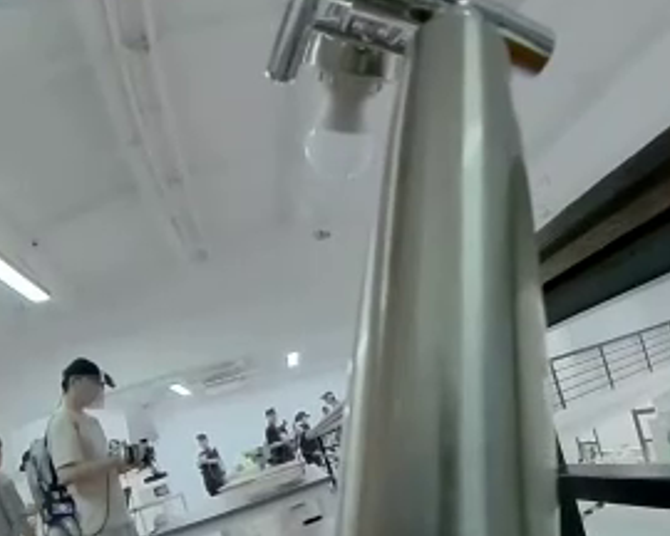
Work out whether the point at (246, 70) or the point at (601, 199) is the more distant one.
point at (246, 70)
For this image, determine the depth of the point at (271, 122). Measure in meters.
3.34
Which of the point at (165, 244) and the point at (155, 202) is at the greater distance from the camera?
point at (165, 244)
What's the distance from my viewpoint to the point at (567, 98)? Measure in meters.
3.44
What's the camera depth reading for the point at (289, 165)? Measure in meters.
3.85
